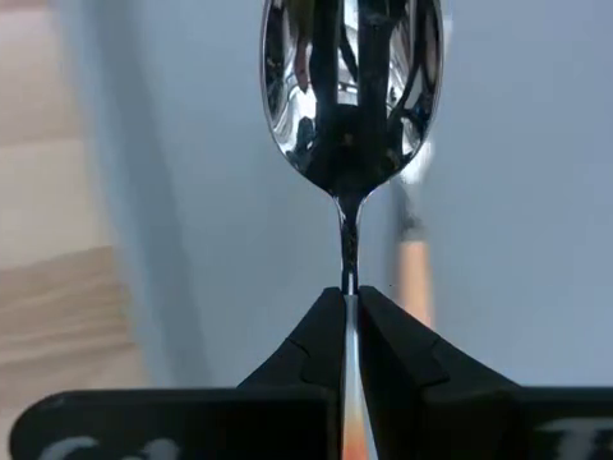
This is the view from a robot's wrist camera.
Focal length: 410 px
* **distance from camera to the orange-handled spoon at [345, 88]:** 9.0 cm
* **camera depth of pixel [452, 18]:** 16.8 cm
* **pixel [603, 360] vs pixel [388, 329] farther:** pixel [603, 360]
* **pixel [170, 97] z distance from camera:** 15.8 cm
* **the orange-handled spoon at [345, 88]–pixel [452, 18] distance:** 10.9 cm
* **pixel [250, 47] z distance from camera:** 15.8 cm
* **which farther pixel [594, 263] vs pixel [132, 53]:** pixel [594, 263]
